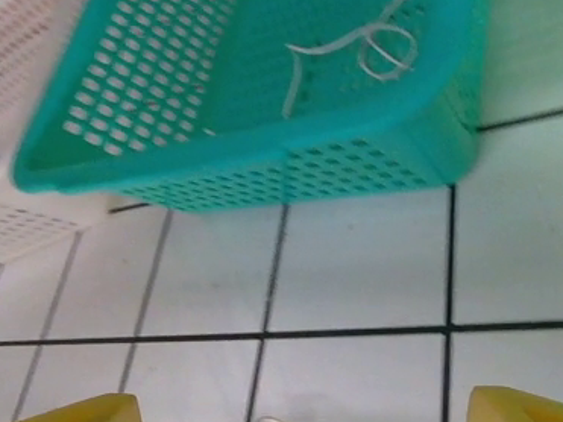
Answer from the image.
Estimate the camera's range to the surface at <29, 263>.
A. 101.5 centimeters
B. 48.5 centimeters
B
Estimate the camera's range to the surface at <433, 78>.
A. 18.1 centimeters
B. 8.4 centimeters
A
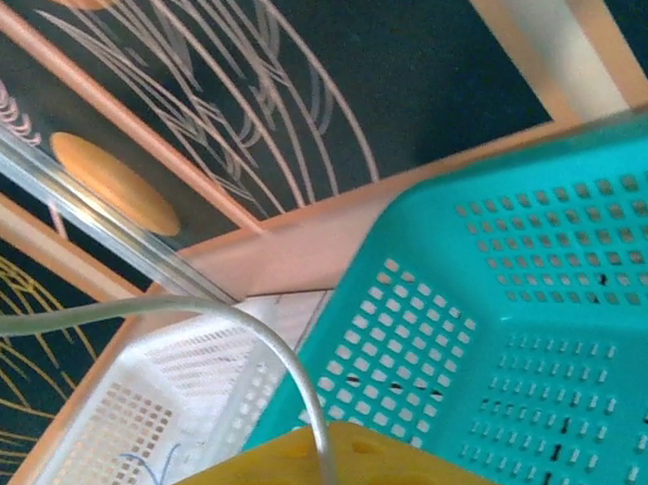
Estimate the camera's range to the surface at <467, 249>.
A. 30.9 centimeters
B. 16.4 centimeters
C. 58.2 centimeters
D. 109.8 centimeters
A
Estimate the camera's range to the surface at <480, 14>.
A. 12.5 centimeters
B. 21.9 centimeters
B
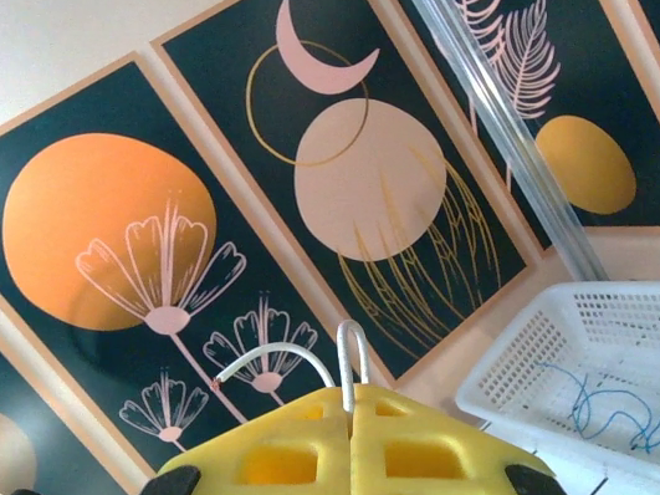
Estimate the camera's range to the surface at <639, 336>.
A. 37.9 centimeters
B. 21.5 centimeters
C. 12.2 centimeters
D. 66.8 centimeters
D
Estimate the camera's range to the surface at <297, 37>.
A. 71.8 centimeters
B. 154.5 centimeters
A
